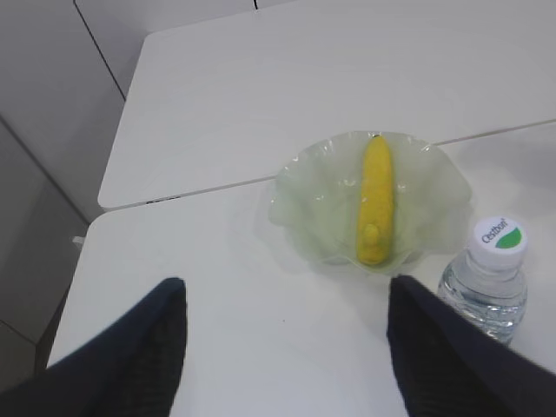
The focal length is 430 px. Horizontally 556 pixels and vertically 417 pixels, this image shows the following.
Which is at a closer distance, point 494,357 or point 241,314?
point 494,357

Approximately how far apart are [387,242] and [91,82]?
96.9cm

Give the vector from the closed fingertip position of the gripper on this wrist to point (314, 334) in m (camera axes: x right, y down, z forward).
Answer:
(0.033, 0.104, 0.308)

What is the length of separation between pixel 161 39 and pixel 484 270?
0.928 metres

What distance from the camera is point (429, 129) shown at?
24.16 inches

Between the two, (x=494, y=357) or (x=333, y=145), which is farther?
(x=333, y=145)

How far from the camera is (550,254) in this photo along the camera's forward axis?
442 mm

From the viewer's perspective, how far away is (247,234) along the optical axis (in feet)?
1.762

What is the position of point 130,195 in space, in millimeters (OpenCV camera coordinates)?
(-218, 0, 634)

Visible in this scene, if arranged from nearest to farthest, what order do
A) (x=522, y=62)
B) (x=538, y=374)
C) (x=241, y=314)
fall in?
(x=538, y=374) < (x=241, y=314) < (x=522, y=62)

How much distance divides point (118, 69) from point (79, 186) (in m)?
0.456

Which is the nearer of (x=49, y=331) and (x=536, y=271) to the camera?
(x=536, y=271)

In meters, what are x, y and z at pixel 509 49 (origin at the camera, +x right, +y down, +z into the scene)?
(0.382, -0.240, 0.713)

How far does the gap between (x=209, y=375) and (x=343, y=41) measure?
0.665 m

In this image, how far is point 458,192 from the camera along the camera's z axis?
461 mm

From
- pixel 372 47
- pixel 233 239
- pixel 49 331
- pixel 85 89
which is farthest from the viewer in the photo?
pixel 49 331

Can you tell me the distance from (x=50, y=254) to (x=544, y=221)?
52.53 inches

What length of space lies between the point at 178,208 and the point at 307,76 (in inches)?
13.93

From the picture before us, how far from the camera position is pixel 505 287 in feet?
0.933

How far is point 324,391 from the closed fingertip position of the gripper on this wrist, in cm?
30.6

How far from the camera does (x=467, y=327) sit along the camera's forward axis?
0.090 m

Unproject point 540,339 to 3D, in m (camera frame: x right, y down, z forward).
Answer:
(0.235, 0.129, 0.385)

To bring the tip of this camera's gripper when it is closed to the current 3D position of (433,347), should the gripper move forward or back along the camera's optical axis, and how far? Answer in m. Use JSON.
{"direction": "back", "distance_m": 0.031}

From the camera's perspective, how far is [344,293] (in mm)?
454

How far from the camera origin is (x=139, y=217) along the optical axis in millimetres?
595

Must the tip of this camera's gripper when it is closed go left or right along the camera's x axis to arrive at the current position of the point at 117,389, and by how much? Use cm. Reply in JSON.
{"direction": "left", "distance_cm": 3.1}

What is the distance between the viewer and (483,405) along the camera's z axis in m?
0.068
